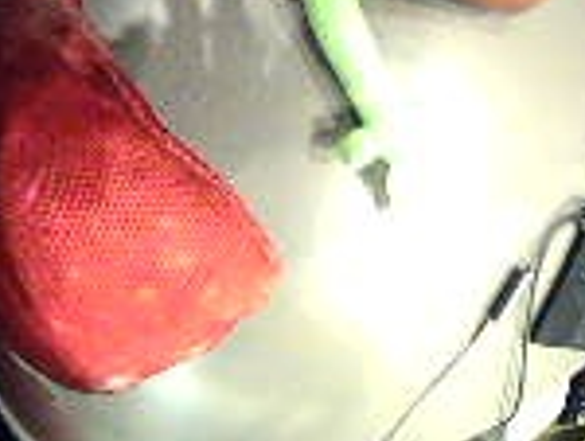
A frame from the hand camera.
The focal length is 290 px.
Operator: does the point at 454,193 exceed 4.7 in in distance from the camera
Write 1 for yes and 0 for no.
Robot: 1
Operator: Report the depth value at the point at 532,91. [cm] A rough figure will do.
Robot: 18 cm
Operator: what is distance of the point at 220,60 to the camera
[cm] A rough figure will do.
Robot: 16 cm
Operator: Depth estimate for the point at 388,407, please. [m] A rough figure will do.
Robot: 0.26 m
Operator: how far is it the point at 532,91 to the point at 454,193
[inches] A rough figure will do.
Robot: 5 in
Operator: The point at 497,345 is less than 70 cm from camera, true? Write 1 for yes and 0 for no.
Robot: 1
